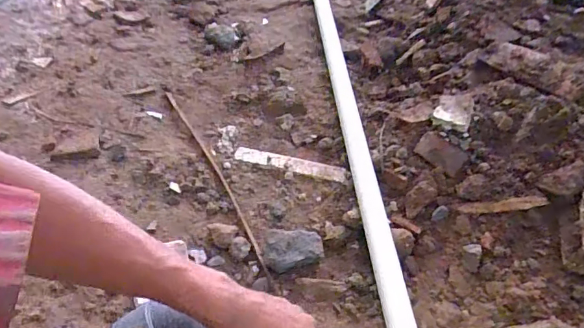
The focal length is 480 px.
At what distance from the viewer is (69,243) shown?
34.0cm

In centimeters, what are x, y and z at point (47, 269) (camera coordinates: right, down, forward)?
(-17.7, 7.6, 34.4)

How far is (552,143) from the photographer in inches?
24.30

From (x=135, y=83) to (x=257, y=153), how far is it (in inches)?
11.49

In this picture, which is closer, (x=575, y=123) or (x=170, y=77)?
(x=575, y=123)

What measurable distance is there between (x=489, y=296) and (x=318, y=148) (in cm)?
32.9

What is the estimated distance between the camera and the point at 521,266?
55.1 centimetres

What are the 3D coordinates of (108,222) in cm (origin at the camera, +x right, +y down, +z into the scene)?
(-13.7, 4.3, 35.5)

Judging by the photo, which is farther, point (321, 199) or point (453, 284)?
point (321, 199)

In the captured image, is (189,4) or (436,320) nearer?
(436,320)

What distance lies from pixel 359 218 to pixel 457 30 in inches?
16.64

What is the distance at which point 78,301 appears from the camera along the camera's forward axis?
576 mm

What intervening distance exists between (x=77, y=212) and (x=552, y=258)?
1.637ft

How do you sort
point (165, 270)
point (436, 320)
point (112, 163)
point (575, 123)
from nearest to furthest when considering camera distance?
point (165, 270) < point (436, 320) < point (575, 123) < point (112, 163)

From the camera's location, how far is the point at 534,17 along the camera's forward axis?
0.798 meters

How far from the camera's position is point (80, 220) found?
34.4 cm

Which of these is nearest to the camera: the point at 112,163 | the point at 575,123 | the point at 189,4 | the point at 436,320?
the point at 436,320

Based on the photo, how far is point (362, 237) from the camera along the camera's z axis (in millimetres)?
638

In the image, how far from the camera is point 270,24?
1015mm

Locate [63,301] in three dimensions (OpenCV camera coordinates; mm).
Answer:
(-277, 166, 576)

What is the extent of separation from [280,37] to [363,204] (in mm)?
465

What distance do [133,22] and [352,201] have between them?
66.2cm

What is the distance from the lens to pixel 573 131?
61.2 cm
